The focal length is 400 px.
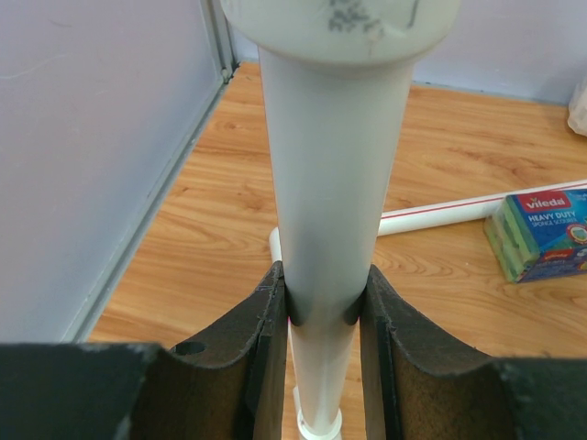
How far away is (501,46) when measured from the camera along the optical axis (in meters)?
0.546

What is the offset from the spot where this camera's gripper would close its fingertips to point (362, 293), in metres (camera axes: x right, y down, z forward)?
(0.009, 0.004, -0.025)

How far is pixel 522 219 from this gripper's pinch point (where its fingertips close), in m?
0.305

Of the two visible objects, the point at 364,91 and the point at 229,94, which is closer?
the point at 364,91

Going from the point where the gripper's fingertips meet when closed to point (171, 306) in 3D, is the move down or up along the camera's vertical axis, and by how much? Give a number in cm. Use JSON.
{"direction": "down", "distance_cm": 6.8}

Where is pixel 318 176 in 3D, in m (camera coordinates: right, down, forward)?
(0.005, -0.009, 0.078)

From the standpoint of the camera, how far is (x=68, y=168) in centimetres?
40.8

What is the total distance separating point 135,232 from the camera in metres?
0.495

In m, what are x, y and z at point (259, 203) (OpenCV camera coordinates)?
(-0.040, -0.019, 0.478)

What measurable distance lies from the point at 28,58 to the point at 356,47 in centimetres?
38.8

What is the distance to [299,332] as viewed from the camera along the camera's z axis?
0.455ft

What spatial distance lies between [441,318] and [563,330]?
12.1 cm

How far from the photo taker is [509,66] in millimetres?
564

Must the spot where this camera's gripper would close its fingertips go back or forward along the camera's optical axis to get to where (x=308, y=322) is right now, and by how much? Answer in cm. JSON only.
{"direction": "back", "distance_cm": 1.9}

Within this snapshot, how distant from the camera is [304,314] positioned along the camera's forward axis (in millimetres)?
127

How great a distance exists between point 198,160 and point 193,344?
46.8cm

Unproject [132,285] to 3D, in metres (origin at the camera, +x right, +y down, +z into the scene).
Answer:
(-0.165, 0.068, 0.424)

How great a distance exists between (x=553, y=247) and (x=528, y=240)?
0.022 meters

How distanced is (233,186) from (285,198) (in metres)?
0.413

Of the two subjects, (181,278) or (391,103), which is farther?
(181,278)

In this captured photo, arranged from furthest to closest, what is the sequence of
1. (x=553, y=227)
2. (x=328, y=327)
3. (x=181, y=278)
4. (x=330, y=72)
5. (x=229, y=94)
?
(x=229, y=94) → (x=181, y=278) → (x=553, y=227) → (x=328, y=327) → (x=330, y=72)

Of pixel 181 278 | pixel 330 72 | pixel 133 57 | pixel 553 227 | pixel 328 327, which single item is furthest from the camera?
pixel 133 57

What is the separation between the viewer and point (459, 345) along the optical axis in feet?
0.249

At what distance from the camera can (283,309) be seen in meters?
0.117

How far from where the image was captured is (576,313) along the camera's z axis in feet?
1.226

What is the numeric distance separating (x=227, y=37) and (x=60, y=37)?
0.317 meters

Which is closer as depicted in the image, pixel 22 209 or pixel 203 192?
pixel 22 209
